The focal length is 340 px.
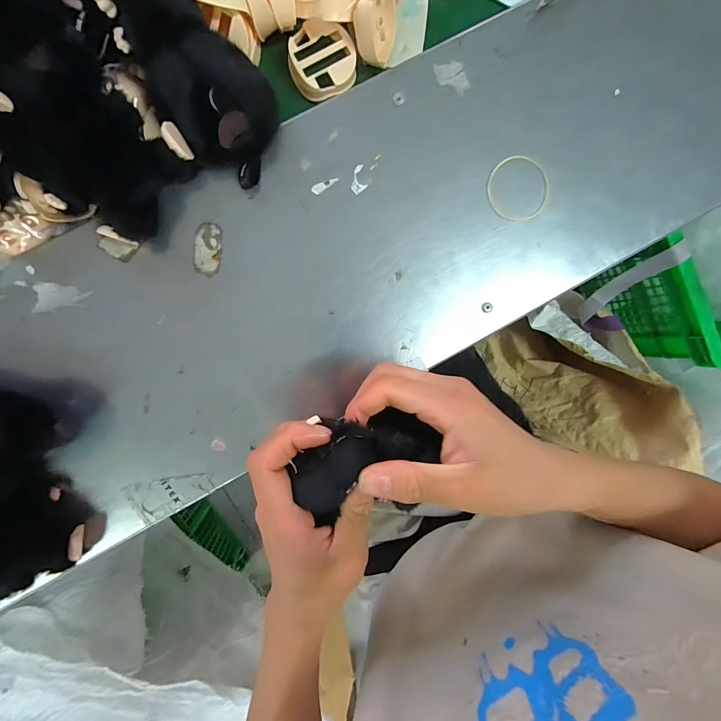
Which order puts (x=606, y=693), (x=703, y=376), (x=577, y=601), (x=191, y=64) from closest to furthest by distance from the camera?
(x=606, y=693) → (x=191, y=64) → (x=577, y=601) → (x=703, y=376)

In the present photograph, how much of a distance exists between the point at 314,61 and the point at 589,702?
1.588 ft

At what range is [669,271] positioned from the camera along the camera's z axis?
0.552 meters

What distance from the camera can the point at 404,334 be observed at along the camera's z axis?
0.301 metres

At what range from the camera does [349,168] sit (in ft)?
0.937

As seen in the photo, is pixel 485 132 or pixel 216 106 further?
pixel 485 132

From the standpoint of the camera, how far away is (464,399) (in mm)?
198

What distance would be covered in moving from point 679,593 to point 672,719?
0.087 m

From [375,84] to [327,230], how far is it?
0.127 metres

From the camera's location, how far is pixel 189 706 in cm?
45.9

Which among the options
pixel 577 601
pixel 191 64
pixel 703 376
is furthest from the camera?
pixel 703 376

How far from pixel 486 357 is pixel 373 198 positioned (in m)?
0.495

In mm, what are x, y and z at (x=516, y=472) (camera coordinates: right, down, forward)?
(91, 66, 200)

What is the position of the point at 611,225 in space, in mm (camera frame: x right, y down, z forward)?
(229, -123, 311)

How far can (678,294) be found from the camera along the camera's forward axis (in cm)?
54.5

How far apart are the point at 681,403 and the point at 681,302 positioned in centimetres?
18.1

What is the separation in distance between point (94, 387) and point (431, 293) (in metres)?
0.298

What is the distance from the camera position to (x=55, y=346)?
277mm

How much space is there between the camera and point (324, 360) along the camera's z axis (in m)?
0.293

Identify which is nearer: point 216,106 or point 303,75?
point 216,106

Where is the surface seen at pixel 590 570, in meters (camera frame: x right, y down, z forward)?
(0.189, 0.172, 0.280)

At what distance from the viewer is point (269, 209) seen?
28.1 cm
